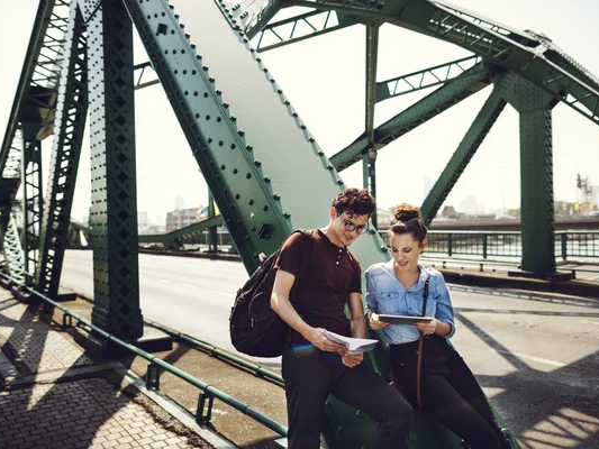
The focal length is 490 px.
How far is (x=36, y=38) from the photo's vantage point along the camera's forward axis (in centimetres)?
1008

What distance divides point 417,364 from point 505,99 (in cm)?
1262

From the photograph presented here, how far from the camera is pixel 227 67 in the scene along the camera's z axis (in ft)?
11.8

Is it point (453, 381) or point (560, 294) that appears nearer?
point (453, 381)

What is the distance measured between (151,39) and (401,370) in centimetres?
344

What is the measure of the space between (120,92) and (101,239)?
75.2 inches

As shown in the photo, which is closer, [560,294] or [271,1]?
[271,1]

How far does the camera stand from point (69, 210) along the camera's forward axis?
8.77 meters

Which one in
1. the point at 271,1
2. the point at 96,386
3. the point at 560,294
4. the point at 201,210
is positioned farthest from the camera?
the point at 201,210

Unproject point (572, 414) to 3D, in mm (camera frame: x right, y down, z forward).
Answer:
(2664, 1860, 4827)

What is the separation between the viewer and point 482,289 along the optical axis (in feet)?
44.4

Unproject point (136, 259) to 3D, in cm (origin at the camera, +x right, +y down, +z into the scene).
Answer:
(-217, 47, 644)

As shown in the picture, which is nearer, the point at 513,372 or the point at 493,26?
the point at 513,372

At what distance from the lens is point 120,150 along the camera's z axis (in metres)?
6.18

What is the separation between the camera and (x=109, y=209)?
241 inches

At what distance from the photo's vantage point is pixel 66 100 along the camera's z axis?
7530 millimetres

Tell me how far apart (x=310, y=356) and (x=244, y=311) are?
15.7 inches

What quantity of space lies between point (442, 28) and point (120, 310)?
9513 mm

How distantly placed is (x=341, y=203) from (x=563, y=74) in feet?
33.6

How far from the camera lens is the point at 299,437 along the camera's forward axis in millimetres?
2245

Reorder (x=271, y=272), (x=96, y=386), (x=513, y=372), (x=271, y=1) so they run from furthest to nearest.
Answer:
(x=271, y=1)
(x=513, y=372)
(x=96, y=386)
(x=271, y=272)

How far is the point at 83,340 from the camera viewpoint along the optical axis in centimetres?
683

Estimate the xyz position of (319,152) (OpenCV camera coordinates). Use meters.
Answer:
(0.14, -0.49, 3.32)
